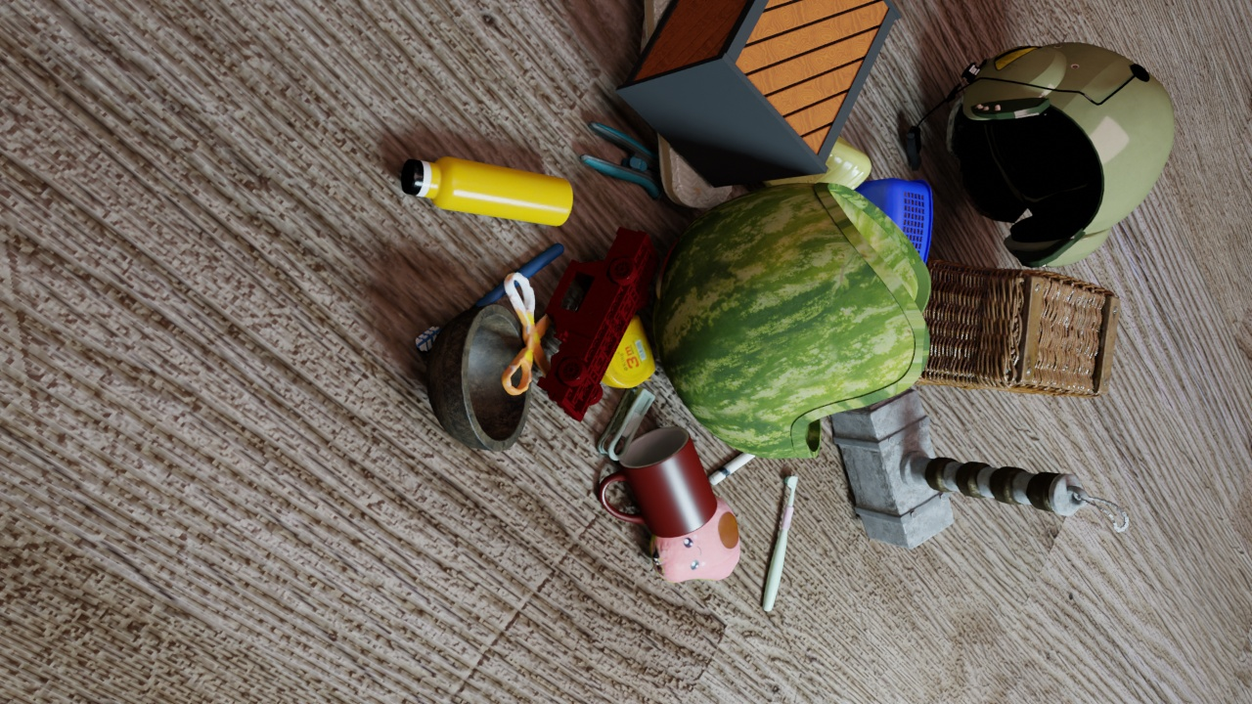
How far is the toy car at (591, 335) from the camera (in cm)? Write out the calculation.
Edges: (637, 230), (553, 401)
True size across the view ≈ 17.0 cm
Size in pixels = √((637 - 553)² + (401 - 230)²) = 191 px
Focal length ≈ 900 px
Depth = focal length × true size / size in pixels = 900 × 17.0 / 191 = 80.1 cm
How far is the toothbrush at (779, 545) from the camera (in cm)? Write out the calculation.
Edges: (793, 475), (767, 612)
True size across the view ≈ 15.8 cm
Size in pixels = √((793 - 767)² + (612 - 475)²) = 139 px
Depth = focal length × true size / size in pixels = 900 × 15.8 / 139 = 102.3 cm
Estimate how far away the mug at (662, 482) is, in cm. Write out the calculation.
Edges: (646, 432), (690, 533)
True size across the view ≈ 10.7 cm
Size in pixels = √((690 - 646)² + (533 - 432)²) = 110 px
Depth = focal length × true size / size in pixels = 900 × 10.7 / 110 = 87.5 cm
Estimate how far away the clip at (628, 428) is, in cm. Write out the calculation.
Edges: (644, 387), (606, 456)
True size across the view ≈ 7.6 cm
Size in pixels = √((644 - 606)² + (456 - 387)²) = 79 px
Depth = focal length × true size / size in pixels = 900 × 7.6 / 79 = 86.6 cm
